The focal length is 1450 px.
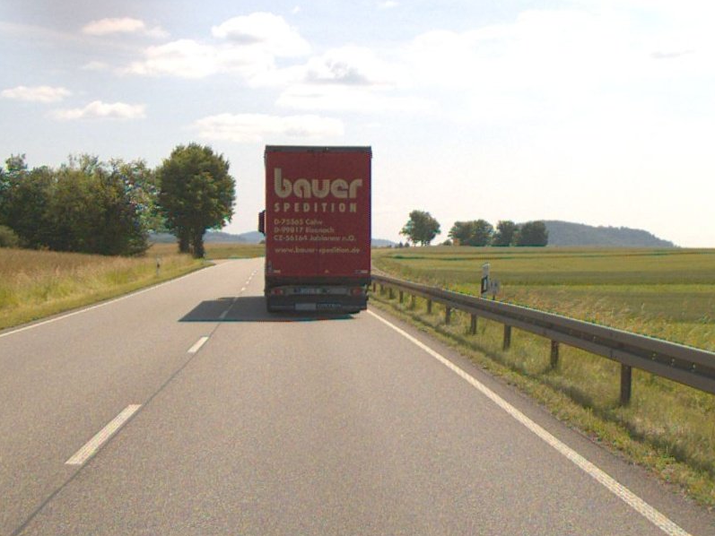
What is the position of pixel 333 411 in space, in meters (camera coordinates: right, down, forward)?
(-0.24, 1.34, 14.24)

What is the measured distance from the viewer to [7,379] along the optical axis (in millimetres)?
17693

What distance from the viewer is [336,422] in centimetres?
1341

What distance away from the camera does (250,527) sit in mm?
8200

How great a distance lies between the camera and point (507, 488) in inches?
377

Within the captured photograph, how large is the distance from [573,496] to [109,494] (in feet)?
9.79

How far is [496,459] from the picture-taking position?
36.1 ft

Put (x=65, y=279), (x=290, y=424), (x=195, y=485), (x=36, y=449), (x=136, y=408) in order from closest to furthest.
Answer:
(x=195, y=485) < (x=36, y=449) < (x=290, y=424) < (x=136, y=408) < (x=65, y=279)

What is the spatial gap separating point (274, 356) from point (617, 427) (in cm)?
962

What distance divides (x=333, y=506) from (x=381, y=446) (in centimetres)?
275

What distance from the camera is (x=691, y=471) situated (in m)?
10.3

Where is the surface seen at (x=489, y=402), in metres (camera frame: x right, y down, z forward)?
(1.40, 1.35, 15.36)

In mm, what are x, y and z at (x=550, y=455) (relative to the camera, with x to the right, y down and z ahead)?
(1481, 1376, 11164)

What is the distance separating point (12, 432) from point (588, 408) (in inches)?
221

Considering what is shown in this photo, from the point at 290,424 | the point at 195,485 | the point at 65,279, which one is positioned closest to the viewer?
the point at 195,485

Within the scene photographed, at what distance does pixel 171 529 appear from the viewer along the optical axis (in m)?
8.19

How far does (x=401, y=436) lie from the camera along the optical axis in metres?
12.4

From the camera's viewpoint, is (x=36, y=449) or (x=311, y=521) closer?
(x=311, y=521)

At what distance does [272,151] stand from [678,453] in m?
23.3

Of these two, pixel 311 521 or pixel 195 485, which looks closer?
pixel 311 521

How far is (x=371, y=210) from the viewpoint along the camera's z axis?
34.0 m

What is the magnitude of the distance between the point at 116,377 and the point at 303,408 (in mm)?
4255

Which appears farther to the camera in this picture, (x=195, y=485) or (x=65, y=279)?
(x=65, y=279)
